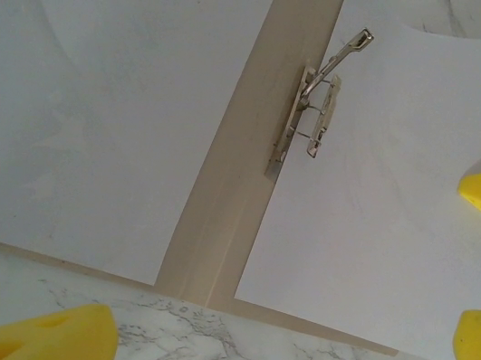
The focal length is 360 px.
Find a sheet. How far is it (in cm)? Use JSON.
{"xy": [370, 251], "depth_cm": 31.6}
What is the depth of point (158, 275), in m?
0.230
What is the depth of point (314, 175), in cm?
29.7
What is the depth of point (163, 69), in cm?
22.5
